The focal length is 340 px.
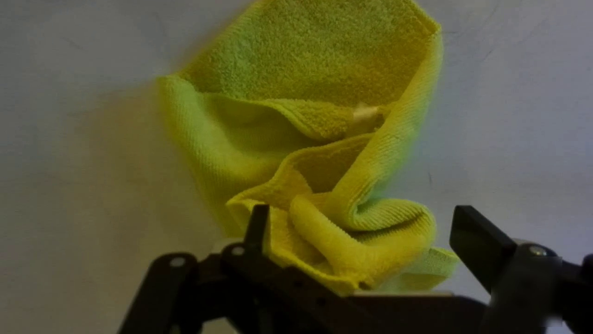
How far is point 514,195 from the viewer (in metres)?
0.26

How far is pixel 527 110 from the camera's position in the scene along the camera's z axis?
25.3 cm

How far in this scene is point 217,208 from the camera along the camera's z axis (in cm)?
21.9

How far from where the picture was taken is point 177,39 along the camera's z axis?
8.53 inches

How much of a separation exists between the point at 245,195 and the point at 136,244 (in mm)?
96

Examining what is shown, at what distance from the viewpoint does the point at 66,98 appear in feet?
0.70

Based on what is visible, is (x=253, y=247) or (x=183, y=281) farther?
(x=253, y=247)

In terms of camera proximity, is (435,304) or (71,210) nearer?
(435,304)

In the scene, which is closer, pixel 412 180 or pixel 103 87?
pixel 103 87

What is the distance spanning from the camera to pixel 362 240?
19.5cm

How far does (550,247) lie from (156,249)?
30.6cm

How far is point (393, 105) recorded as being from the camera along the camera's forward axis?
232 mm

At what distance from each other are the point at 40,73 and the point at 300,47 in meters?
0.16

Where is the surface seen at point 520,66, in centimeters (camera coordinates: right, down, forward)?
(16.2, -7.5, 24.7)

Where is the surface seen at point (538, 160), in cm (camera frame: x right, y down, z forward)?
(18.5, -0.7, 26.1)

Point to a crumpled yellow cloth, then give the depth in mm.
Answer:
(324, 60), 225 mm

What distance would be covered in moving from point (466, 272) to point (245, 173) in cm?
19.4

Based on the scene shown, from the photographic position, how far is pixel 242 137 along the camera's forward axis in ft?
0.73
